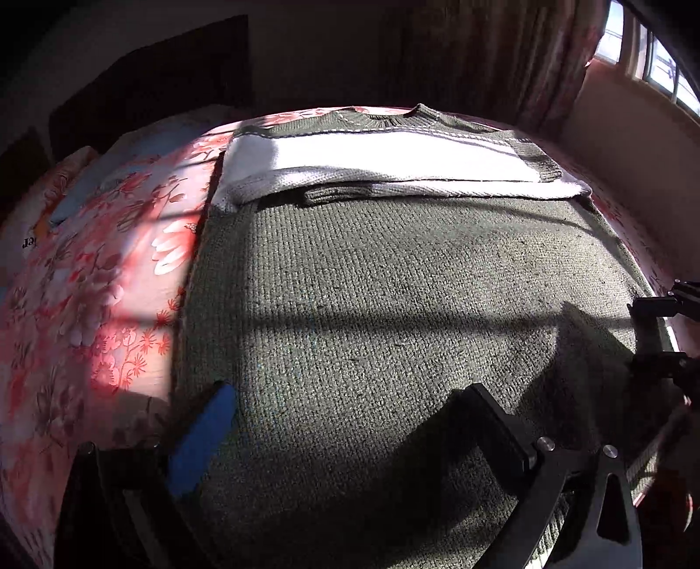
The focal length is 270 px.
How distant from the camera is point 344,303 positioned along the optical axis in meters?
0.132

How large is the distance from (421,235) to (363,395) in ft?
0.347

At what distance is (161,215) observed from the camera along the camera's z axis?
20.0 cm

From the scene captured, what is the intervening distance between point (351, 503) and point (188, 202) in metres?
0.261

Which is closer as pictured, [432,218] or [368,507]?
[368,507]

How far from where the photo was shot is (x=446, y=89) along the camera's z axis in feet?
2.410

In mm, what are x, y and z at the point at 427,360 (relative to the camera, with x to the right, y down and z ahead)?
(36, 25, 116)

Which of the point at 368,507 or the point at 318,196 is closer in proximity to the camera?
the point at 368,507

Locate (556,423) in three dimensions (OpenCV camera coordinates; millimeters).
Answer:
(103, 59, 93)

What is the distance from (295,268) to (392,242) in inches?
2.35

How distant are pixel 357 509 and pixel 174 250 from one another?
0.663 feet

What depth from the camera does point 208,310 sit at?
124mm

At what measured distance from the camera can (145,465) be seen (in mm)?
49

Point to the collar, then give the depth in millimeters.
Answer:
(385, 118), 316 millimeters

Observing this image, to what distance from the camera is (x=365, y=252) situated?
0.152m

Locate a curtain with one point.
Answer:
(502, 57)

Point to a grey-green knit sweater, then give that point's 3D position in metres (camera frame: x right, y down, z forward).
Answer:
[393, 285], at (0.024, -0.010, 0.140)

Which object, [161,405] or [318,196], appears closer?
[161,405]

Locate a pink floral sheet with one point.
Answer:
[88,306]

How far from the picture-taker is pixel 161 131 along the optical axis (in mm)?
610

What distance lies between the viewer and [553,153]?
0.353 metres
